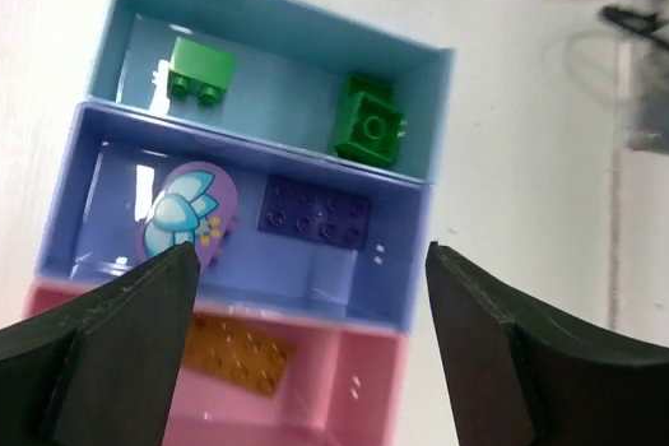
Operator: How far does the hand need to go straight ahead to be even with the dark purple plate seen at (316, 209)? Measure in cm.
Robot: 10.4 cm from the fingertips.
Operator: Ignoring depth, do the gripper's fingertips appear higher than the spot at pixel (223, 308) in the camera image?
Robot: Yep.
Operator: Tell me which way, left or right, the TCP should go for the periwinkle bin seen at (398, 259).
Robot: I'm going with right.
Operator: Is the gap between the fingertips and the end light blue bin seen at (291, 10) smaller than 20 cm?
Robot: yep
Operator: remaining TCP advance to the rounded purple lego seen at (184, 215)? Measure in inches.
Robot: Around 2.8 in forward.
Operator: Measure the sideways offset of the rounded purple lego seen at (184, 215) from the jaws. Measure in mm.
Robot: Just about 67 mm to the left.
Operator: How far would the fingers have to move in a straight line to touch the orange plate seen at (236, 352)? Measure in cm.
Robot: That's about 15.2 cm.
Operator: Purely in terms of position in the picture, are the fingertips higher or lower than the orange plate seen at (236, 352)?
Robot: The fingertips are higher in the picture.
